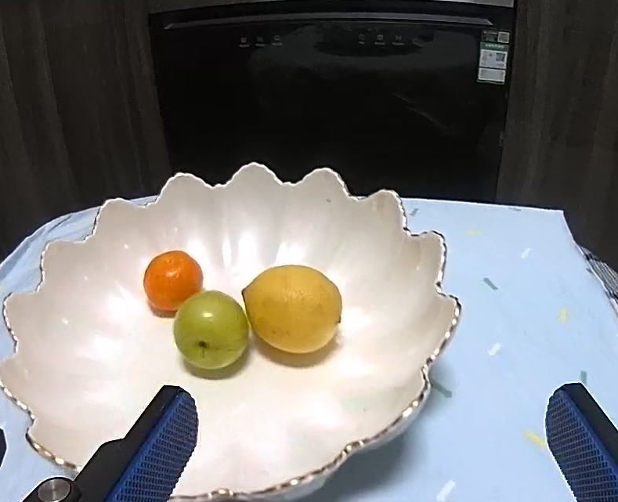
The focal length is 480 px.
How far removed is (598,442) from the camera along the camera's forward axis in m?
0.076

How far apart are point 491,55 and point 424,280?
1.704ft

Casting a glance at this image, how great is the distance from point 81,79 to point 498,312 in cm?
65.2

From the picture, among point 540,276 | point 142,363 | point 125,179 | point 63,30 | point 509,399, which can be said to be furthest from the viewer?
point 125,179

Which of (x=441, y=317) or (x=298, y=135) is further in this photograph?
(x=298, y=135)

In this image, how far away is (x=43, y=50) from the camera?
547 mm

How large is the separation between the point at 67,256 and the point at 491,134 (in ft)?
2.126

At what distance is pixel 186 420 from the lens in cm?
11.0

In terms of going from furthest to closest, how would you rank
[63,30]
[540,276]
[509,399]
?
[63,30]
[540,276]
[509,399]

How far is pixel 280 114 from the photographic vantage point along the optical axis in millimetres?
782

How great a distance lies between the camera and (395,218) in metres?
0.332

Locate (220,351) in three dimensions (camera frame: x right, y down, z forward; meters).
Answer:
(-0.054, 0.060, 0.284)

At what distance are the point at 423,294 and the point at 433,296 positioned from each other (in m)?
0.013

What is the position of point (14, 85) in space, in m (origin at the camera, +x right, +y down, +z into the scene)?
(-0.382, -0.206, 0.507)

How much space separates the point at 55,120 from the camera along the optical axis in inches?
23.62

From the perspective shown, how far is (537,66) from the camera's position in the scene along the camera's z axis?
0.645 m

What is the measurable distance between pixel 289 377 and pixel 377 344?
0.060 meters

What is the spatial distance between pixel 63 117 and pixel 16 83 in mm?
111

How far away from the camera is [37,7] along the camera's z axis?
51.2cm

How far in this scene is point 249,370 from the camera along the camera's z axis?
11.79 inches

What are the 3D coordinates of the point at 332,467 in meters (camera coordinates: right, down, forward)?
(0.008, 0.088, 0.183)

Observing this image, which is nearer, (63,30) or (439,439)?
(439,439)

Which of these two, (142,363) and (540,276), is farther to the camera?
(540,276)
